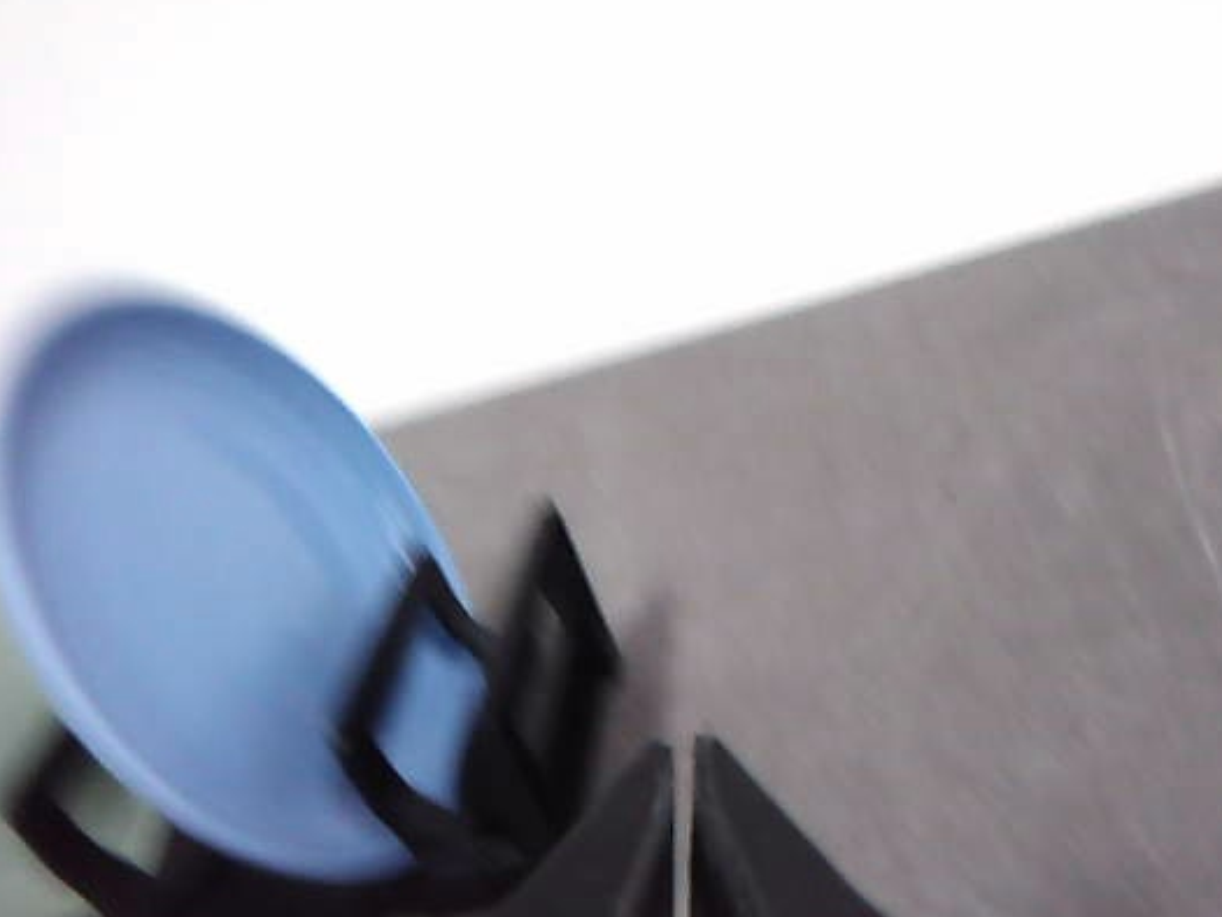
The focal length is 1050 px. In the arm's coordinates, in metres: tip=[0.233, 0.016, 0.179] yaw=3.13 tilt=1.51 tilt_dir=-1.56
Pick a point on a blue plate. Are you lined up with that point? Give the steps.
Blue plate: pixel (208, 583)
Where the gripper would land if lowered vertically: below the image
Error right in the image ~ -0.174 m
Error up in the image ~ 0.208 m
Image right, in the arm's axes = (cos(yaw), sin(yaw)) = (cos(3.13), sin(3.13)) = (-1.000, 0.012)
Image up, in the arm's axes = (-sin(yaw), cos(yaw)) = (-0.012, -1.000)
Move = error right * image right + error up * image up = -0.174 * (-1.000, 0.012) + 0.208 * (-0.012, -1.000) = (0.172, -0.210) m
New position = tip + move = (0.233, 0.016) + (0.172, -0.210) = (0.405, -0.194) m
Length of the move = sqrt(0.172**2 + (-0.210)**2) = 0.271 m
Lined up (within 0.02 m)? 0.271 >= 0.02, so no
